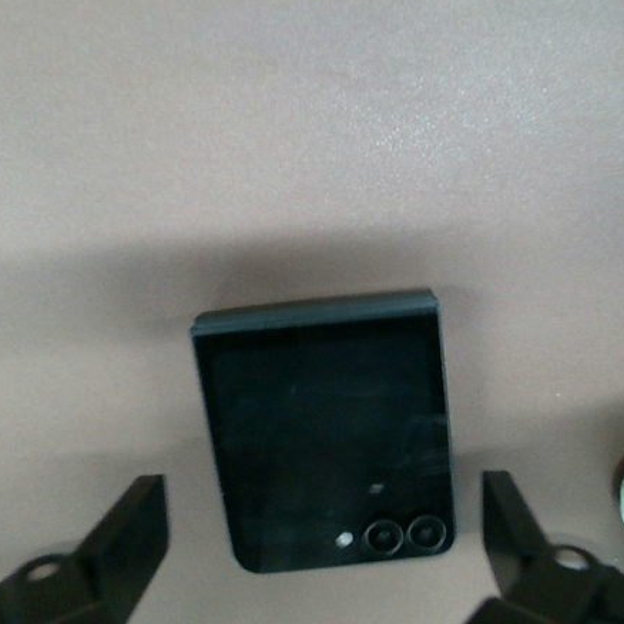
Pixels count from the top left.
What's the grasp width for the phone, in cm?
About 6.8 centimetres
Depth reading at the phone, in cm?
About 15.6 centimetres
